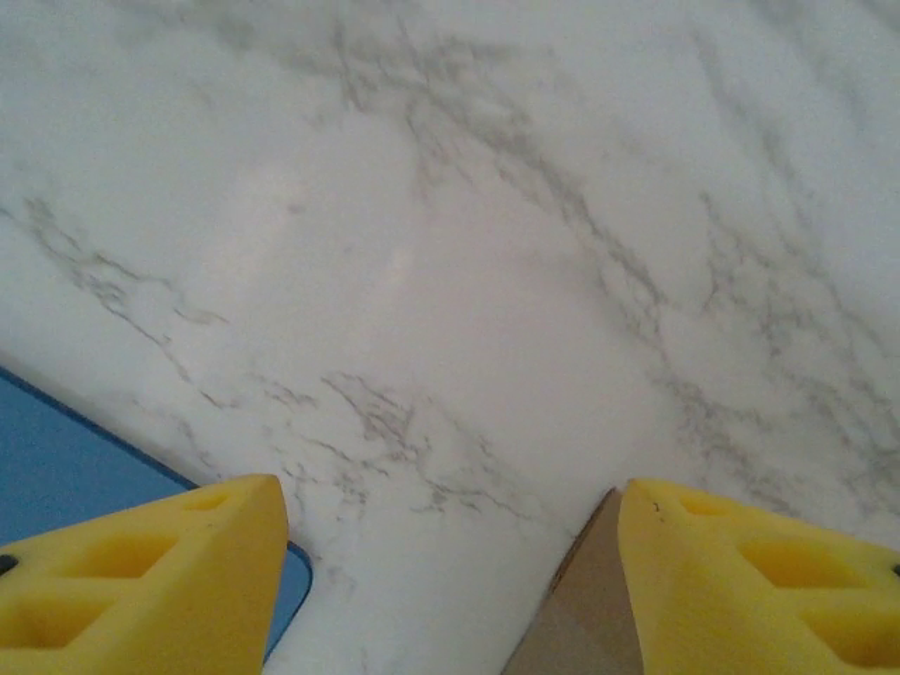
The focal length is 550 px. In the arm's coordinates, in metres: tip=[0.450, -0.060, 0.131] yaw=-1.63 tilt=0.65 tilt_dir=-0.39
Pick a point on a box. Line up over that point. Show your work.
Box: pixel (582, 633)
Going straight down, the gripper lands at: (379, 440)
Offset right in the picture ≈ 0.084 m
Offset up in the picture ≈ -0.079 m
Picture right, in the arm's axes = (cos(yaw), sin(yaw)) = (cos(-1.63), sin(-1.63)) = (-0.059, -0.998)
Picture up, in the arm's axes = (-sin(yaw), cos(yaw)) = (0.998, -0.059)
Move = offset right · picture right + offset up · picture up = 0.084 · (-0.059, -0.998) + (-0.079) · (0.998, -0.059) = (-0.084, -0.079) m
New position = tip + move = (0.450, -0.060) + (-0.084, -0.079) = (0.366, -0.139) m
Length of the move = √((-0.084)² + (-0.079)²) = 0.115 m
Lined up to begin with (within 0.02 m)? 0.115 ≥ 0.02, so no
